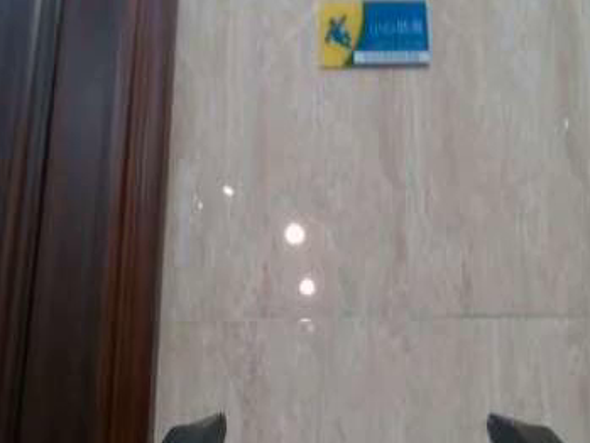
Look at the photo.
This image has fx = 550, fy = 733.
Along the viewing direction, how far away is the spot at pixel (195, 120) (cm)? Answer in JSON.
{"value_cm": 59.4}

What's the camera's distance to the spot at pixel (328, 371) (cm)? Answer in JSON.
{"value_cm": 51.9}

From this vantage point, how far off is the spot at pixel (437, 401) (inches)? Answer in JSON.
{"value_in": 19.9}

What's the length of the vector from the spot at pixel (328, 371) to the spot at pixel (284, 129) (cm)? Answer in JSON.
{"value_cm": 19.6}

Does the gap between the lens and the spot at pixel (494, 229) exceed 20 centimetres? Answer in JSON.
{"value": true}

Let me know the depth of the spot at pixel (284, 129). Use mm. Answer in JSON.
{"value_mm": 584}

